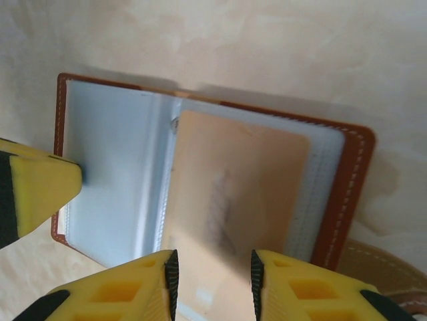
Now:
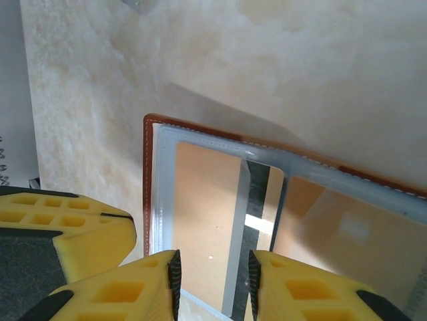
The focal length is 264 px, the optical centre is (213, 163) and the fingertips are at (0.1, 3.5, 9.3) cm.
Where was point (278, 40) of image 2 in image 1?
[184, 3]
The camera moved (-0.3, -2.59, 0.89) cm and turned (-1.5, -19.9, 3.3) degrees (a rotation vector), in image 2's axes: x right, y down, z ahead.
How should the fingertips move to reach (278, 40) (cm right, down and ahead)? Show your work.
Same point in image 1: (184, 3)
Lens distortion: small
With the camera's turn undone = (184, 3) rotated by (1.5, 19.9, -3.3) degrees = (267, -10)
Shift in y = -10 - 40 = -50 px
Pixels from centre = -10 - 163 = -173 px
Depth = (focal length * move down - pixels from centre * move ahead) / shift = (264 * (-2.59) - (-173) * 0.89) / (-50) = (-683.76 - (-153.97)) / (-50) = -529.79 / (-50) = 10.6 cm
Right of the camera = (x - centre x) * depth / focal length = (278 - 213) * 10.6 / 264 = 2.6 cm
Down from the camera = (y - centre y) * depth / focal length = (40 - 163) * 10.6 / 264 = -4.9 cm
Offset = (right, down, depth) - fingertips = (2.6, -4.9, 10.6) - (0.1, 3.5, 9.3) = (2.5, -8.4, 1.3) cm
Between the fingers? no
